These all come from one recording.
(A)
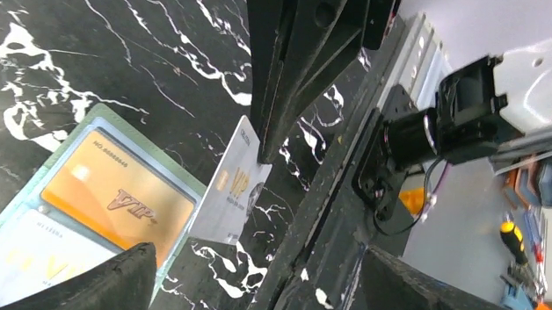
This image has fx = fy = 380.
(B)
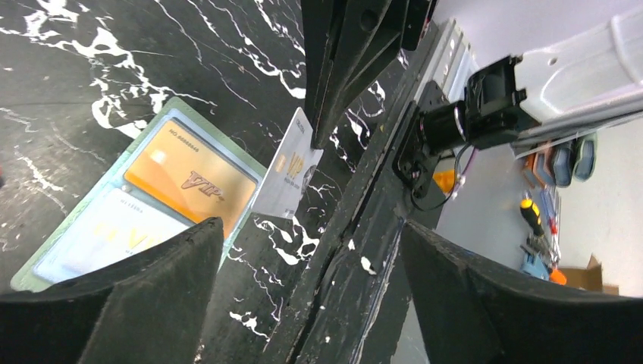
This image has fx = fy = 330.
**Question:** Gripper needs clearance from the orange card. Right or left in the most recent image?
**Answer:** Right

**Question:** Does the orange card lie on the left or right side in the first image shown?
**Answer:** Left

